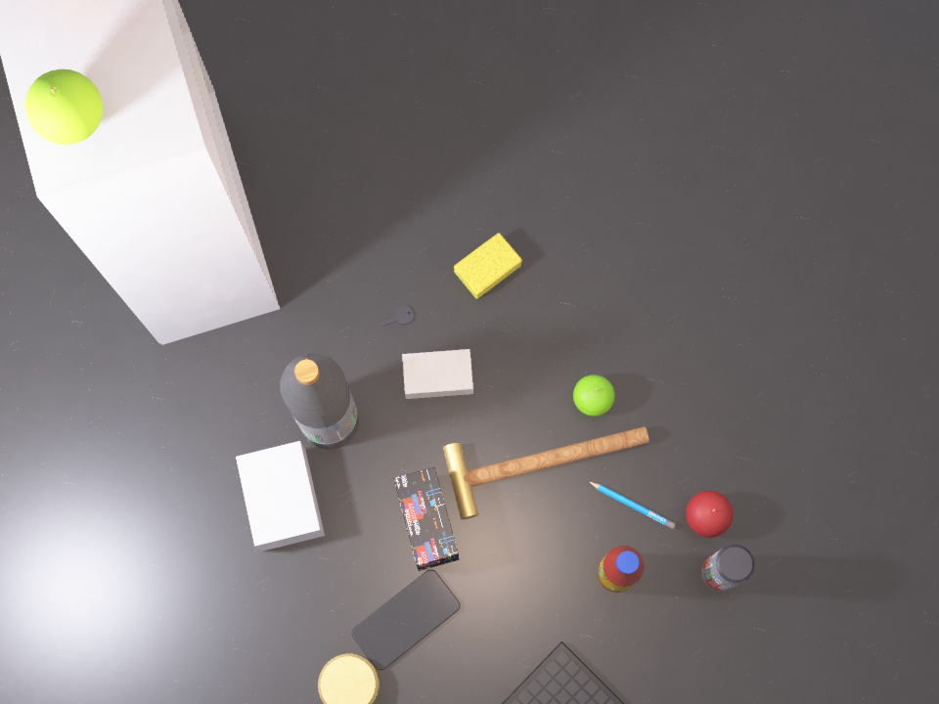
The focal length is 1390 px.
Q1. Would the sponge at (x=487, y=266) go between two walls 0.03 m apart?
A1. no

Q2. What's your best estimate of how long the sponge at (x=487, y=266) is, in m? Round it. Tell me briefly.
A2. The length of the sponge at (x=487, y=266) is about 0.1 m.

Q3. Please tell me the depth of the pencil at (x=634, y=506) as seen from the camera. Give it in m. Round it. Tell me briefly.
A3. In this image, the depth of the pencil at (x=634, y=506) is roughly 2.0 m.

